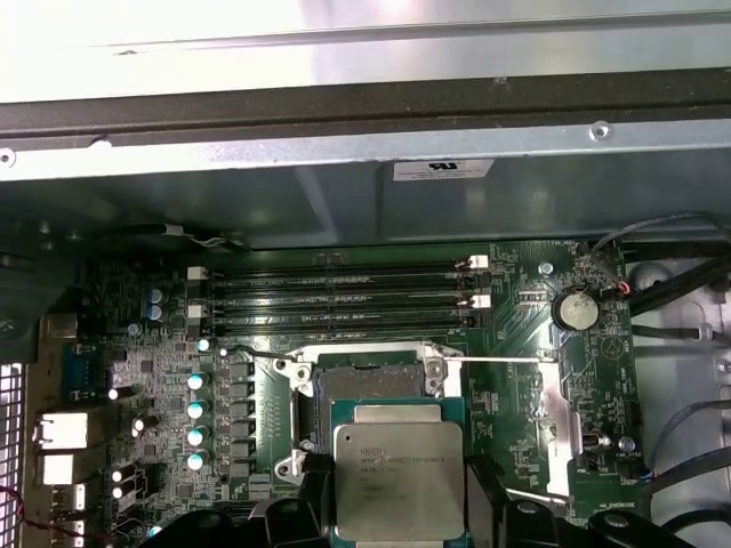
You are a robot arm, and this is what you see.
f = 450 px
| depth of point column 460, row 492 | 14.7cm |
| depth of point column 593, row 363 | 24.1cm |
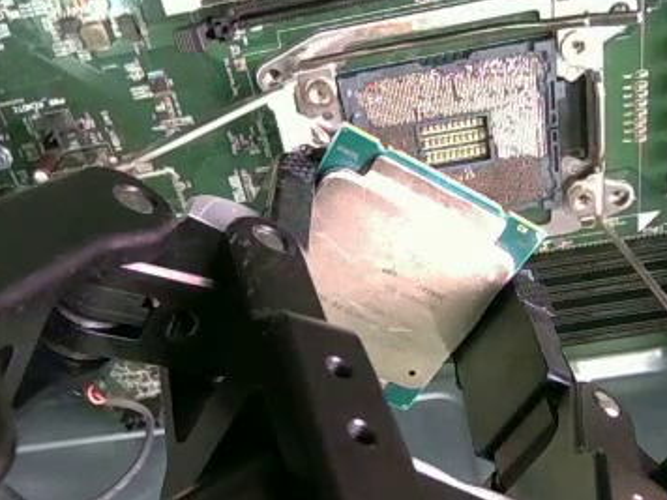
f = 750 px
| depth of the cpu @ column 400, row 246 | 14.6cm |
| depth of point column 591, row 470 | 10.0cm |
